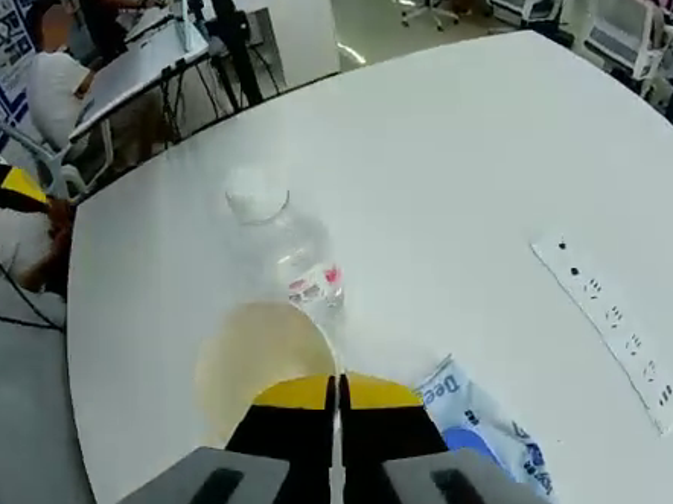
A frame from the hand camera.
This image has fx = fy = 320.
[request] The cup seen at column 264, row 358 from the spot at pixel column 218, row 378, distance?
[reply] About 24 mm.
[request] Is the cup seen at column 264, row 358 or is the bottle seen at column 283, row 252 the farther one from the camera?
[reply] The bottle.
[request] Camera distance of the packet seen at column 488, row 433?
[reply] About 213 mm.
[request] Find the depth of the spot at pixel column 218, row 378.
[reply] About 132 mm.
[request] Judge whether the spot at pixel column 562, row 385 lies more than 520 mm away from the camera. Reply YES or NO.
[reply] NO.
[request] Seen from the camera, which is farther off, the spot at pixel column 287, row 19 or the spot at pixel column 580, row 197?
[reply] The spot at pixel column 287, row 19.
